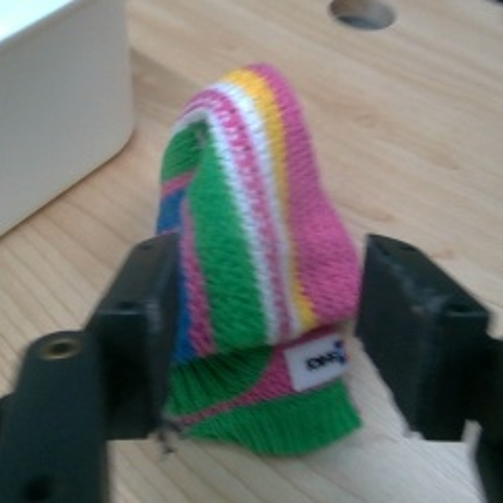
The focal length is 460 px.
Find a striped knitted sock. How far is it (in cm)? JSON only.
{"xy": [267, 254], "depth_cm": 13.7}
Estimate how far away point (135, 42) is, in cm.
30.5
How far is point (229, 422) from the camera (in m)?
0.162
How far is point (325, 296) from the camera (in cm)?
14.3
